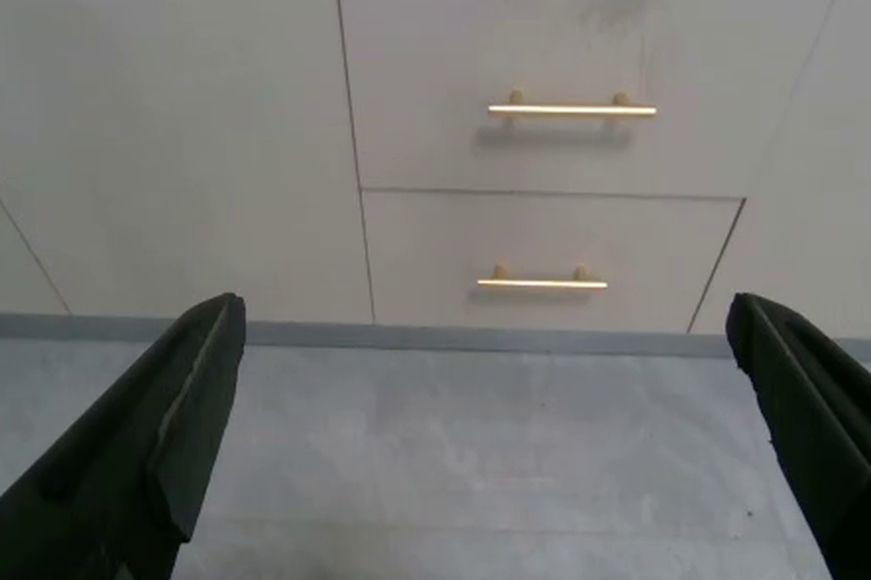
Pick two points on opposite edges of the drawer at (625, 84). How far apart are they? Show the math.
True span: about 40.5 cm
Edge pixels: (350, 84), (793, 84)
Span in pixels = 793 - 350 = 443 px
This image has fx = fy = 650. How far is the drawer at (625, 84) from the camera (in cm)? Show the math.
Depth = focal length * true span / span in pixels = 650 * 40.5 / 443 = 59.4 cm
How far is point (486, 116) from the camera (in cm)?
61.6
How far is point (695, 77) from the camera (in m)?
0.58
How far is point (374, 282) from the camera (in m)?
0.80
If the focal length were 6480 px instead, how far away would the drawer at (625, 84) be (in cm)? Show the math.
Depth = focal length * true span / span in pixels = 6480 * 40.5 / 443 = 592.4 cm
